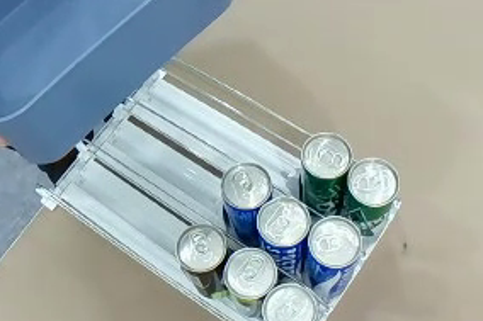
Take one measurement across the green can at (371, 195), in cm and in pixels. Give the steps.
Actual span ≈ 4.9 cm
Opposite edges: (348, 184), (392, 206)
Span in pixels = √((392 - 348)² + (206 - 184)²) = 49 px
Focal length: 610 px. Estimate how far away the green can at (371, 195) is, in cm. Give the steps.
Depth = focal length × actual span / span in pixels = 610 × 4.9 / 49 = 61.0 cm
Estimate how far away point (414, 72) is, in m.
0.777
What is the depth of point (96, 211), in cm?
76.8
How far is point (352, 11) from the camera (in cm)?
82.5
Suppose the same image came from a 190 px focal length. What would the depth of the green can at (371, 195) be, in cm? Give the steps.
Depth = focal length × actual span / span in pixels = 190 × 4.9 / 49 = 19.0 cm
